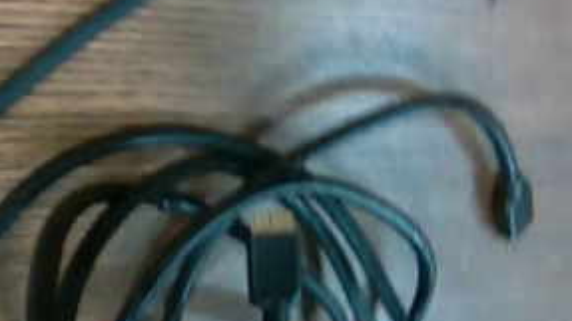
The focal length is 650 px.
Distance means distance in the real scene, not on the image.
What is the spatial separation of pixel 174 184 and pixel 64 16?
53mm

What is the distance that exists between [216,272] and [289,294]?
0.078 feet

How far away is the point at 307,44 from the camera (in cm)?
19.3

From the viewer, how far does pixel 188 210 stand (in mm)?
184

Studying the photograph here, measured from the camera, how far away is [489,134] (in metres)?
0.243

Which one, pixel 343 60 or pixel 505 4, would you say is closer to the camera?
pixel 343 60

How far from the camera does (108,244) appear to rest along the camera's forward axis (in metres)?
0.175

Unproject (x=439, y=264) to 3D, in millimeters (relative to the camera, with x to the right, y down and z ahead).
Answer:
(56, 39, 254)

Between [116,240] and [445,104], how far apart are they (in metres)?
0.116

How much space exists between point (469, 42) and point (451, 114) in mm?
23

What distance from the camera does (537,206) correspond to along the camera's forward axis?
10.80 inches

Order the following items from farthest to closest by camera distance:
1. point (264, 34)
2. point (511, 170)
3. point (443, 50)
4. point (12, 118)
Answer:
1. point (511, 170)
2. point (443, 50)
3. point (264, 34)
4. point (12, 118)

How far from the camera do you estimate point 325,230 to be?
0.697ft

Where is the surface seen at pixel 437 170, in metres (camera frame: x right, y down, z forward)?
(0.050, 0.004, 0.238)

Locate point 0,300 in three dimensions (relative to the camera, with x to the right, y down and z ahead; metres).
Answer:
(-0.077, 0.037, 0.162)

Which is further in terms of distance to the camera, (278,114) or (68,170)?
(278,114)

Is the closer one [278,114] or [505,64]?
[278,114]

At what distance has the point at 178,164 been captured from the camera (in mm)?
177

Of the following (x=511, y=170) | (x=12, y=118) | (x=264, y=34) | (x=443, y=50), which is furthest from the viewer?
(x=511, y=170)

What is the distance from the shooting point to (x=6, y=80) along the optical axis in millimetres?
147

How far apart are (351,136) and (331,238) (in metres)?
0.033

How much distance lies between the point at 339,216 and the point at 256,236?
35 millimetres

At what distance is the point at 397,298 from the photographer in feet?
0.780
